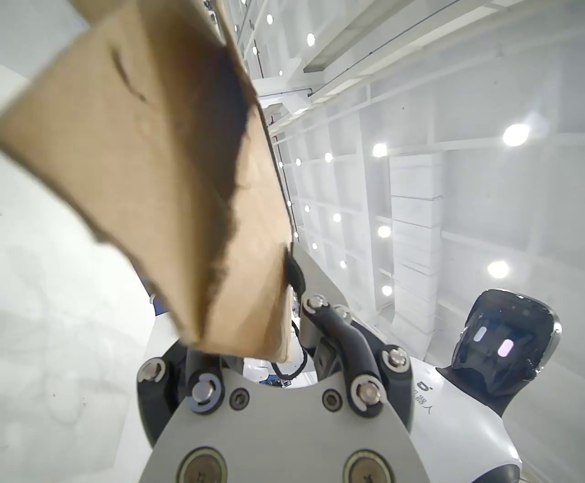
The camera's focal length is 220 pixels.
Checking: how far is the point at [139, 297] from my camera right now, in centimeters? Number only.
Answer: 55.9
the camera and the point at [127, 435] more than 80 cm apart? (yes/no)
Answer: no
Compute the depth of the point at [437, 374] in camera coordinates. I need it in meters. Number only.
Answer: 0.402
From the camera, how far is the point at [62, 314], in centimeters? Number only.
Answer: 30.2
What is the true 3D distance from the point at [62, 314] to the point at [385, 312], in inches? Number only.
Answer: 232.2
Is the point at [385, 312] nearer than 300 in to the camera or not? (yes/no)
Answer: yes
